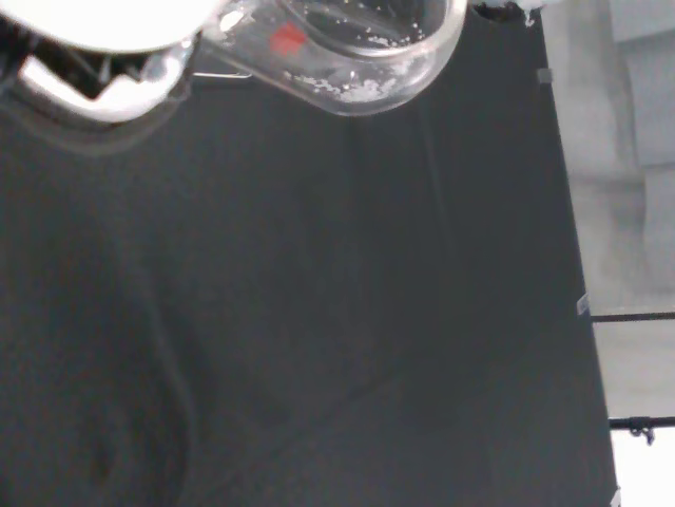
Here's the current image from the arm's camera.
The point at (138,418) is 0.0 cm above the table.
